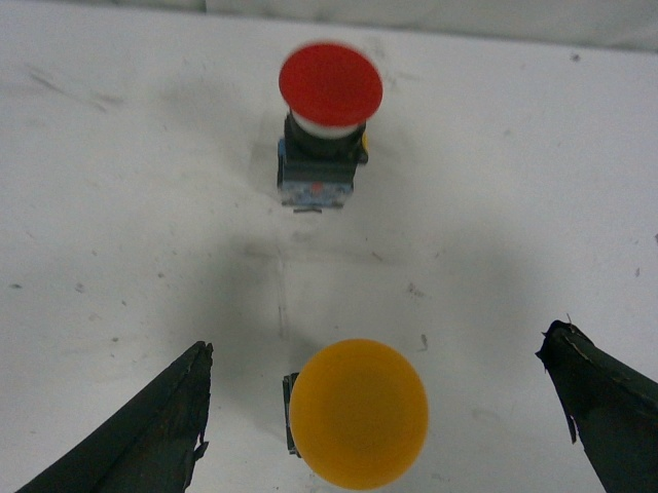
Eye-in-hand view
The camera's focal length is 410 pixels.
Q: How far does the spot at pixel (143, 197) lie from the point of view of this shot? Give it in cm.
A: 20.5 centimeters
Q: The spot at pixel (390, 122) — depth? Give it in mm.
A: 242 millimeters
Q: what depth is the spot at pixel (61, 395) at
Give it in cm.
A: 17.0 centimeters
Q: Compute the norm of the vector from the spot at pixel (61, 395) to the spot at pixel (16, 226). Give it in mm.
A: 84 millimeters
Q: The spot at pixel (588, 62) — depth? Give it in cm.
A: 28.5 centimeters
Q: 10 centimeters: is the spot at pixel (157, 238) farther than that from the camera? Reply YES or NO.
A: YES
